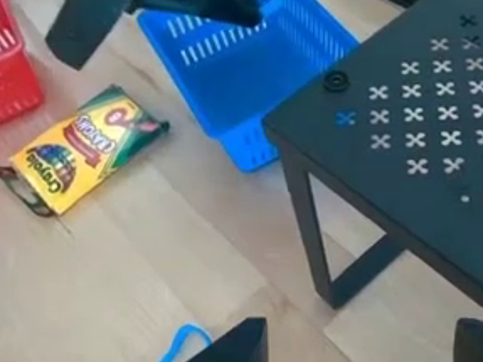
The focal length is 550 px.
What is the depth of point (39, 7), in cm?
53.1
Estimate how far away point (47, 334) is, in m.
0.338
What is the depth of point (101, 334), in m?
0.332
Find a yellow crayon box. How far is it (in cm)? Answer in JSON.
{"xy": [93, 142], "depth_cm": 40.3}
